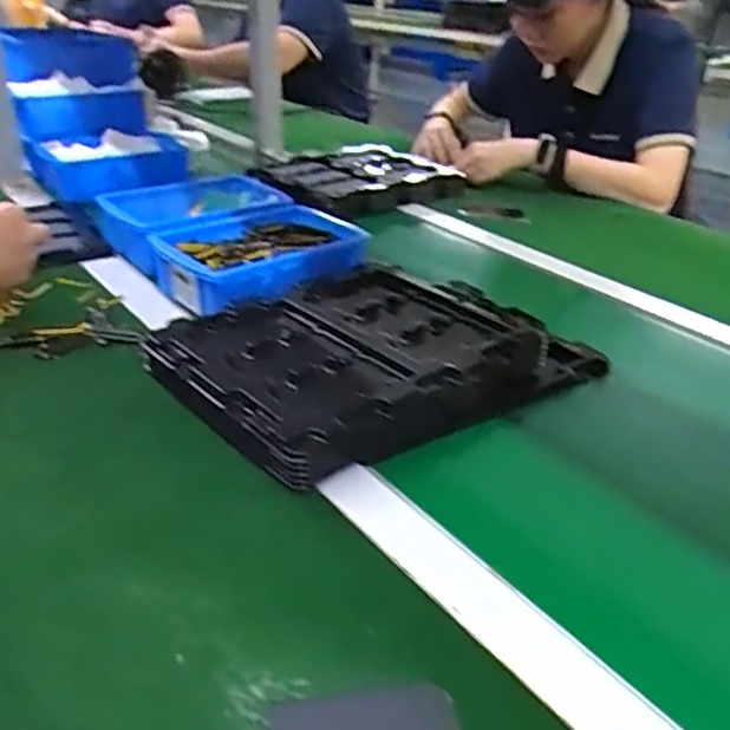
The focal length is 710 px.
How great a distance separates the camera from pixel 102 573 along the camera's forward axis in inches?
16.01

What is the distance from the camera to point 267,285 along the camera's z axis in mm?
673

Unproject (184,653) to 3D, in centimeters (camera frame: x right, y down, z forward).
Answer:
(-9.3, 14.8, 36.4)

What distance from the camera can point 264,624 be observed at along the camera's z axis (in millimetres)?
389

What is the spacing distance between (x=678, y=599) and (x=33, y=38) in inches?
33.66

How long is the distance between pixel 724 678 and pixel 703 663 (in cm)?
1.6

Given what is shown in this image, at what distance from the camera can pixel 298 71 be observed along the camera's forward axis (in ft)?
4.440

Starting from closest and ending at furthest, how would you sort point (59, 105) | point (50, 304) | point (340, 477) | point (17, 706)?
point (17, 706) < point (340, 477) < point (50, 304) < point (59, 105)

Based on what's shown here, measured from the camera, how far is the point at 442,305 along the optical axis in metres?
0.649

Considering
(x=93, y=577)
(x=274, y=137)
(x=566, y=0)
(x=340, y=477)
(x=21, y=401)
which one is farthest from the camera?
(x=274, y=137)

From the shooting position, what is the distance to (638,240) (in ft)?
3.504

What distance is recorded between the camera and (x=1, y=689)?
1.137ft

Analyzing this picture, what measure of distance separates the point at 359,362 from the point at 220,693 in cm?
29.2

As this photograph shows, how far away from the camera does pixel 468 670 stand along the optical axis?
355mm

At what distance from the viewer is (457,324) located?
0.630 meters

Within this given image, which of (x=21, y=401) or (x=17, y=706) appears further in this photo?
(x=21, y=401)

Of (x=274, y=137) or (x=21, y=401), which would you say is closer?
(x=21, y=401)

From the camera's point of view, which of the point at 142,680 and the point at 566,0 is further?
the point at 566,0

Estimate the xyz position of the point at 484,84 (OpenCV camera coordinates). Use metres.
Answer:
(0.220, -0.514, 1.301)

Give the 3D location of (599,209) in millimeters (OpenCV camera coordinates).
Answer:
(350, -232, 1059)

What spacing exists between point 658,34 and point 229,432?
87.7 centimetres

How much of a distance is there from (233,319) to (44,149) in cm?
50.3

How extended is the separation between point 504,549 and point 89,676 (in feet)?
1.009
